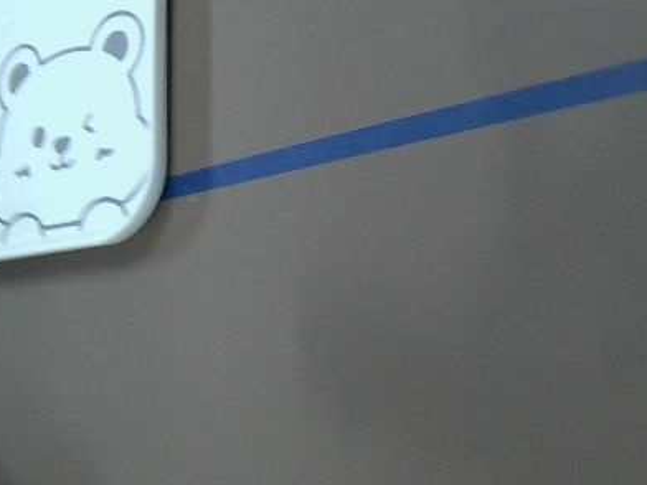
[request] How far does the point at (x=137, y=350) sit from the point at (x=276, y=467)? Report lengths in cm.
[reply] 8.3 cm.
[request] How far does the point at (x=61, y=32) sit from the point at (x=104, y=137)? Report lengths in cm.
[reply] 6.6 cm.
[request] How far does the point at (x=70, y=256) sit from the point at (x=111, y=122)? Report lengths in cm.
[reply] 7.1 cm.
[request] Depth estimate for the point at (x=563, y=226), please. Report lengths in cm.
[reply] 23.5 cm.
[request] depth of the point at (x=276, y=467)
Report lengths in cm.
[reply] 28.3 cm.
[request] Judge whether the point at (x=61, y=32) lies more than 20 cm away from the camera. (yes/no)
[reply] Yes.
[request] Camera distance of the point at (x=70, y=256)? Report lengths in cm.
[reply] 35.9 cm.
